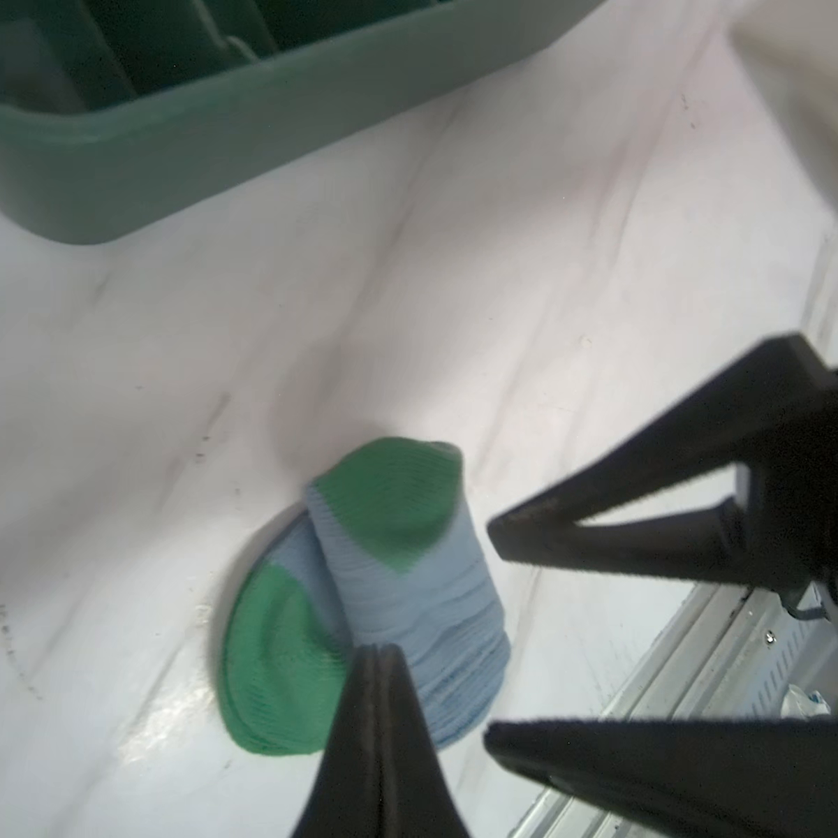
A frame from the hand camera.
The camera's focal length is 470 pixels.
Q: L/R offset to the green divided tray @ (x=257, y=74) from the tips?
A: left: 2.4 cm
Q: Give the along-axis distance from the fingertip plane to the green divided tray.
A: about 5.4 cm
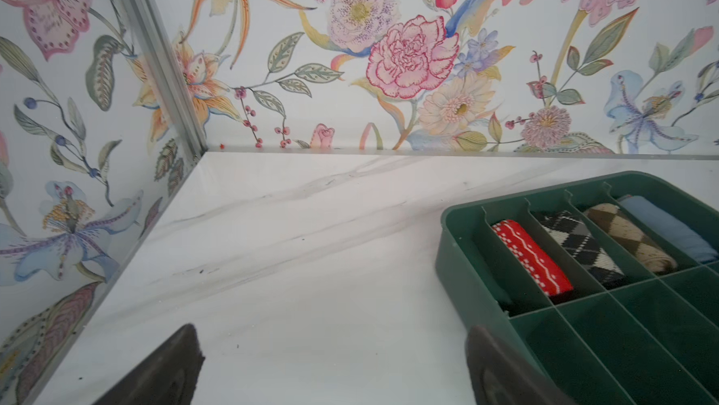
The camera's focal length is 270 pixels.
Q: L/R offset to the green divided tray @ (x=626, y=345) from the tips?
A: right: 26.8 cm
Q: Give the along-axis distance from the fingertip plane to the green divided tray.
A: about 9.5 cm
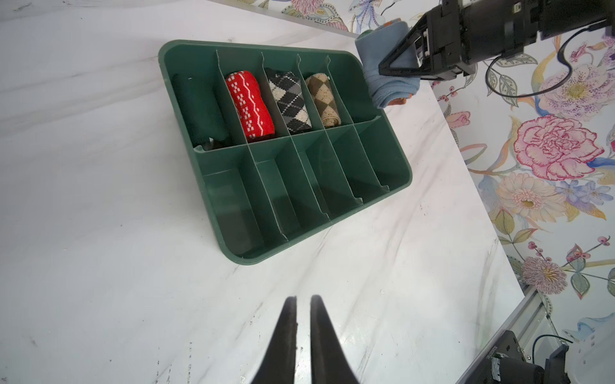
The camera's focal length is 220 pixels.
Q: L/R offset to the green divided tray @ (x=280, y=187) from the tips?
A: left: 3.2 cm
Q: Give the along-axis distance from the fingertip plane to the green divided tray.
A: about 22.9 cm
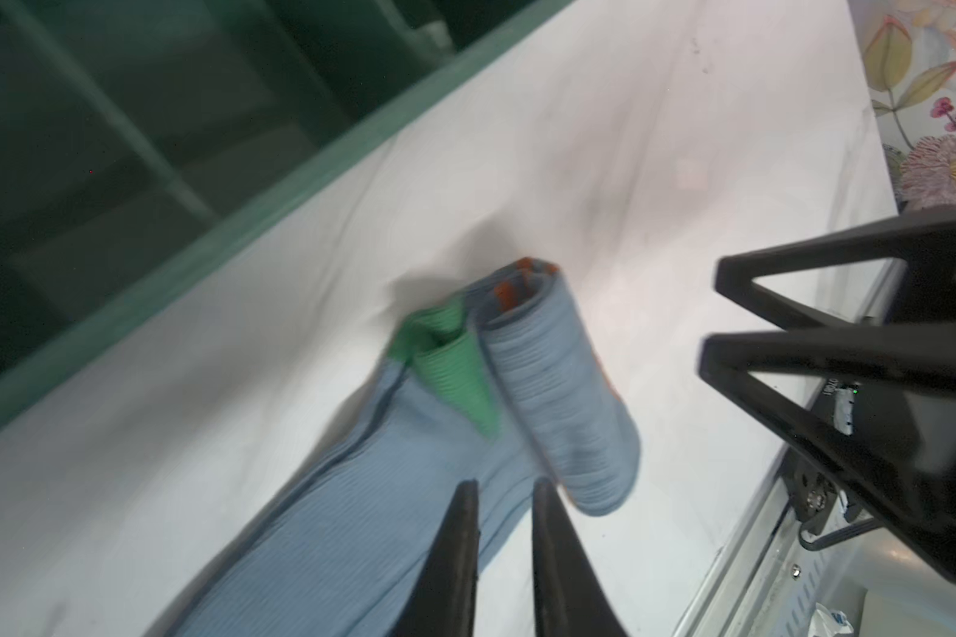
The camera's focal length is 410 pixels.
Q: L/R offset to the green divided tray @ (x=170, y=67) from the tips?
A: left: 10.4 cm
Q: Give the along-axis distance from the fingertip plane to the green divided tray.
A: about 8.2 cm
